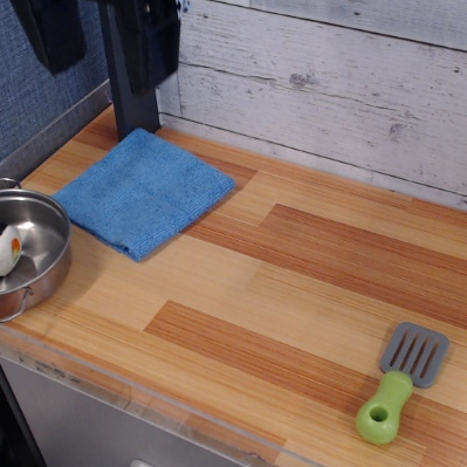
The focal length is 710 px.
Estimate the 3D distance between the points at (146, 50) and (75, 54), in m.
0.069
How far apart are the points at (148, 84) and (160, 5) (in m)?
0.037
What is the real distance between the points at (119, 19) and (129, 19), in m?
0.005
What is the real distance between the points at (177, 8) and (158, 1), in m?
0.008
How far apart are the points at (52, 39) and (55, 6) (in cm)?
1.6
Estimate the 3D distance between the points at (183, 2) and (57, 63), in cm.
8.6
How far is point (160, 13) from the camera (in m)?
0.295
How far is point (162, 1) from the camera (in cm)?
29.1
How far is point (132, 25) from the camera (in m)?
0.294
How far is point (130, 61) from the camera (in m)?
0.310
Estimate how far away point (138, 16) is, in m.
0.291
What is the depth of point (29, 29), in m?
0.332
